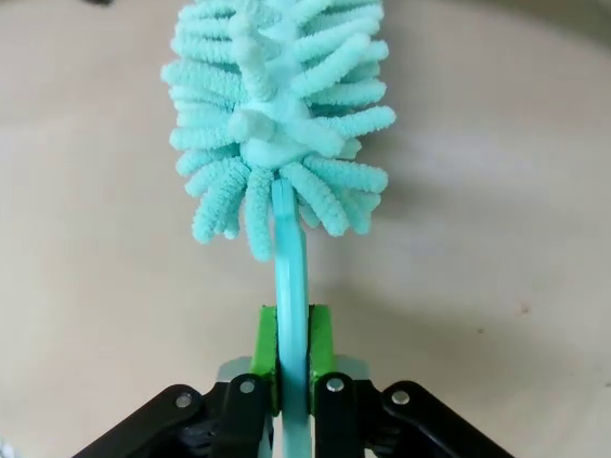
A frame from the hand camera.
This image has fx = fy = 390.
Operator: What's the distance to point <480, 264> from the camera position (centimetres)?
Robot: 18.2 centimetres
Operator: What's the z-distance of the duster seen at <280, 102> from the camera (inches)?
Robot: 4.1 inches
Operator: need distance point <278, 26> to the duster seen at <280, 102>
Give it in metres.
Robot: 0.024 metres
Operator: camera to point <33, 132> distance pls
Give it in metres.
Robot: 0.247 metres
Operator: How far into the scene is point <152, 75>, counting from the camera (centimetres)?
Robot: 21.8 centimetres
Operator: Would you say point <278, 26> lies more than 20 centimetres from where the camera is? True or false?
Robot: false
